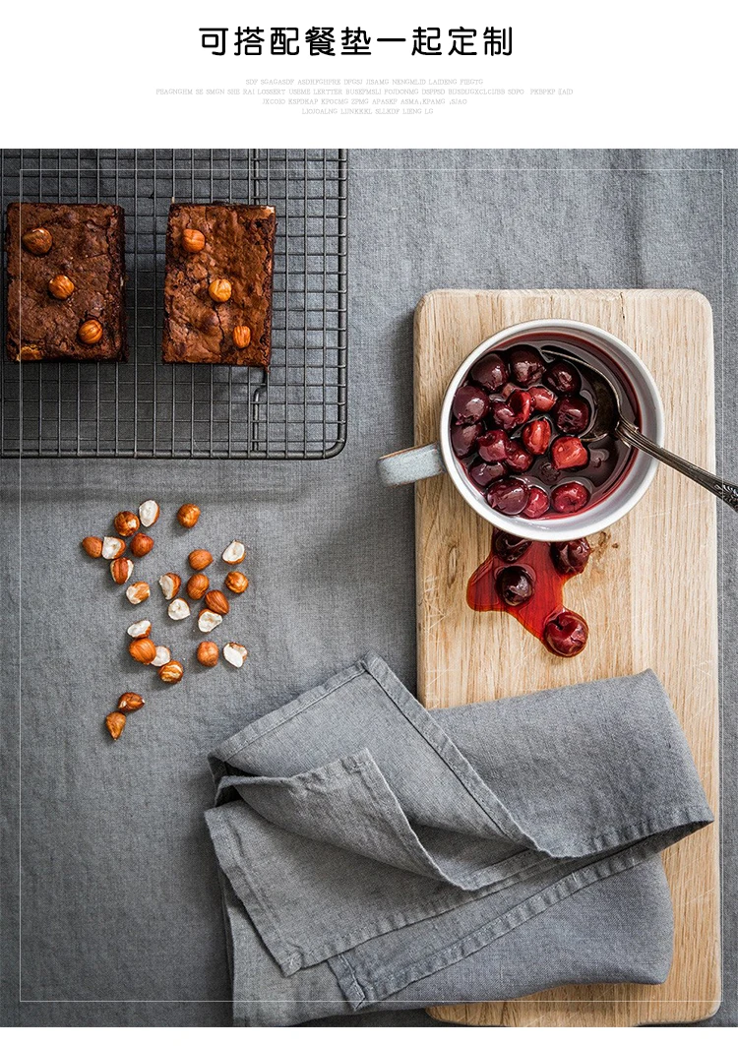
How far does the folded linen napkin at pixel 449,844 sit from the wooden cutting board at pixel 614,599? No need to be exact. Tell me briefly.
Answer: Looks like 17 centimetres.
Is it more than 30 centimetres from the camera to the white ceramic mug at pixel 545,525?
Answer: yes
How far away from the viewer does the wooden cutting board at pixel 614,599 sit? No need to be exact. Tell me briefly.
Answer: 66 centimetres or so.
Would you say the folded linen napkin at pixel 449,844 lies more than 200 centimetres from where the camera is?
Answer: no
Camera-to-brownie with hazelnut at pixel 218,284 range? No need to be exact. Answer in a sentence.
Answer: I'd say 62 centimetres.
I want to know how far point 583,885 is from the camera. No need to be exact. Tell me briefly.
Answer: Close to 65 centimetres.
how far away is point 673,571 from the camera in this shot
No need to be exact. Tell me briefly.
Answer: Around 67 centimetres.
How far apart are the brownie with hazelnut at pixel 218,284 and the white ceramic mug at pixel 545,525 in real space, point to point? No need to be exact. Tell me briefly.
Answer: Roughly 22 centimetres.
